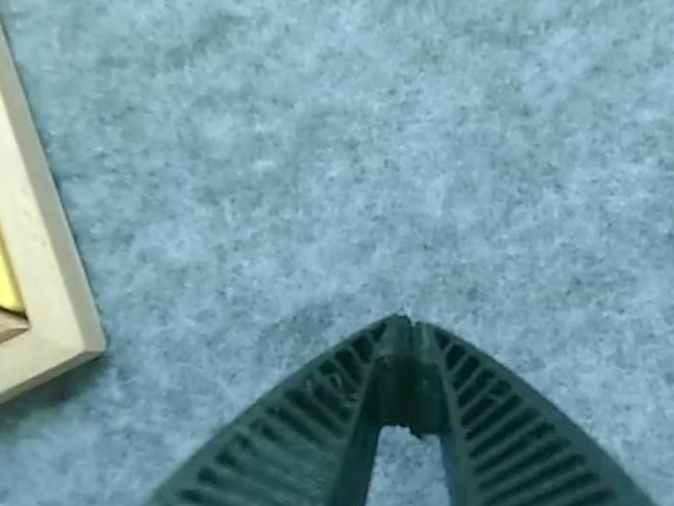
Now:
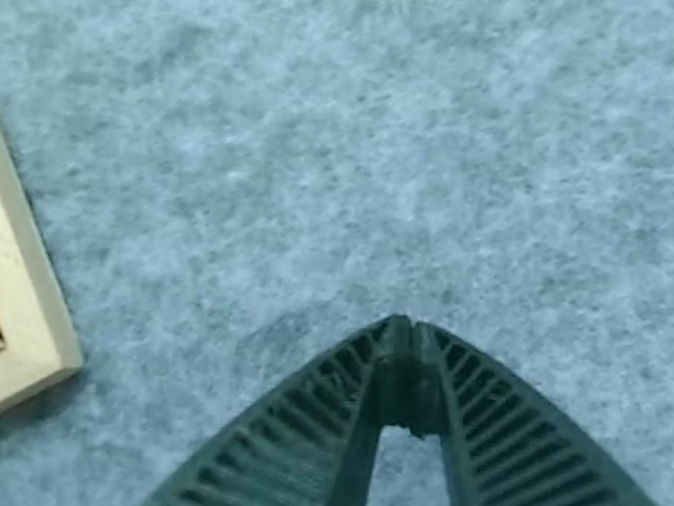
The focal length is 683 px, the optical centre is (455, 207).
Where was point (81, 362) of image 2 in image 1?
[103, 346]
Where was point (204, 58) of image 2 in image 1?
[235, 46]
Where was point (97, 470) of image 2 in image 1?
[117, 454]
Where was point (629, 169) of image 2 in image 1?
[660, 172]
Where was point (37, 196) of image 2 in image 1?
[64, 179]
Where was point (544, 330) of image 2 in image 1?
[569, 331]
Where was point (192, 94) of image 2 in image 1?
[222, 82]
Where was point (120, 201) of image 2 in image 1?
[147, 186]
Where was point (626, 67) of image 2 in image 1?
[660, 70]
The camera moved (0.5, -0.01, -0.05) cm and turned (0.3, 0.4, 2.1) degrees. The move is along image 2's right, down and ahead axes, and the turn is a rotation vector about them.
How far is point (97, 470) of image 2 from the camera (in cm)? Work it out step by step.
Same point in image 1: (117, 454)
Lens distortion: small
Corrected for the turn = (117, 454) rotated by (-0.3, -0.4, -2.1) degrees = (120, 471)
Shift in x = 120 - 97 = 23 px
Pixels from centre = 120 - 455 = -335 px
Depth = (focal length * move right - pixels from centre * move ahead) / shift = (683 * 0.5 - (-335) * (-0.05)) / 23 = (341.5 - 16.75) / 23 = 324.75 / 23 = 14.1 cm
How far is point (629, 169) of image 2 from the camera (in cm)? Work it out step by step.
Same point in image 1: (660, 172)
Lens distortion: small
Corrected for the turn = (660, 172) rotated by (-0.3, -0.4, -2.1) degrees = (653, 168)
Shift in x = 653 - 629 = 24 px
Pixels from centre = 653 - 455 = 198 px
Depth = (focal length * move right - pixels from centre * move ahead) / shift = (683 * 0.5 - 198 * (-0.05)) / 24 = (341.5 - (-9.9)) / 24 = 351.4 / 24 = 14.6 cm
